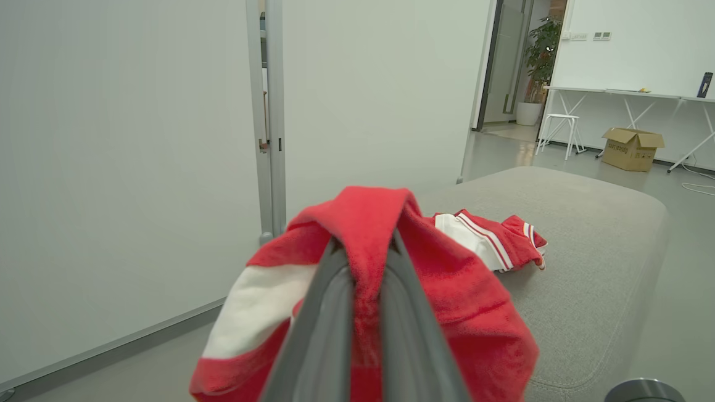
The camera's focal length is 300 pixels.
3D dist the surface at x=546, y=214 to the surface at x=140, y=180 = 93.6 cm
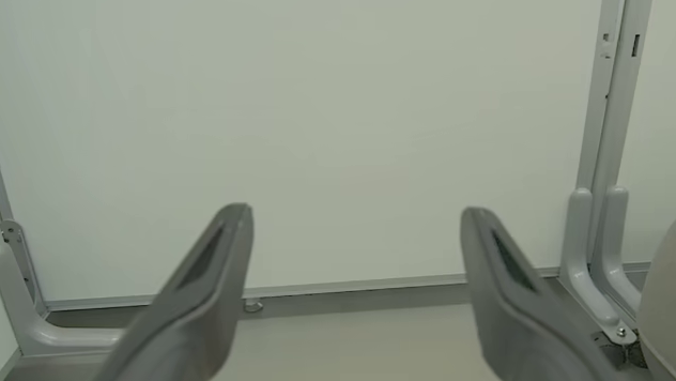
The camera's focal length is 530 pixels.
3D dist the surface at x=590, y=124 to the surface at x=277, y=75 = 53.0 cm
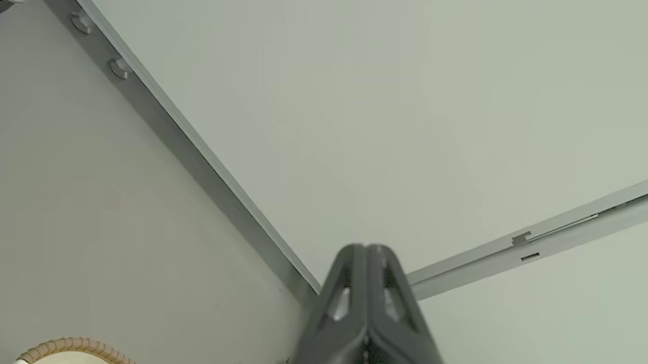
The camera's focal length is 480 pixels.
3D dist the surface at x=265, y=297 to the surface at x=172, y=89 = 41.4 cm
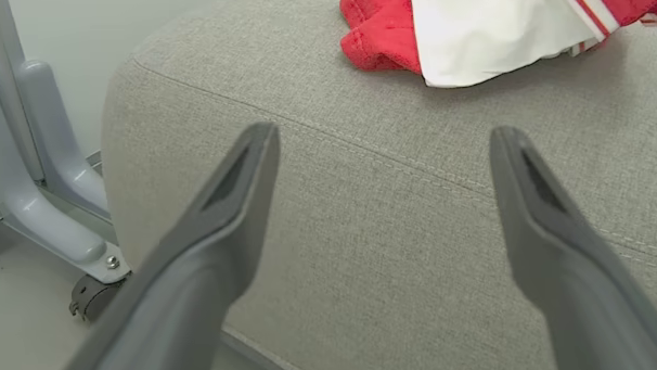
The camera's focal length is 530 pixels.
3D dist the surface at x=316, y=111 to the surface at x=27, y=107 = 46.4 cm
